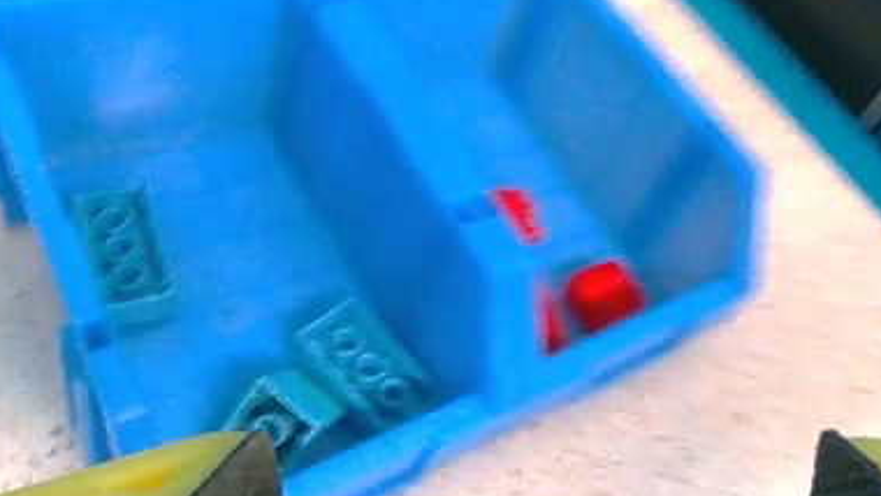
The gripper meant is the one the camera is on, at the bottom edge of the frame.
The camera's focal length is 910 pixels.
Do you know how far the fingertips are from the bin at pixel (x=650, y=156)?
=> It measures 0.402 m.
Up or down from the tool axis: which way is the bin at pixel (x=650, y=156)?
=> It's down in the gripper's frame.
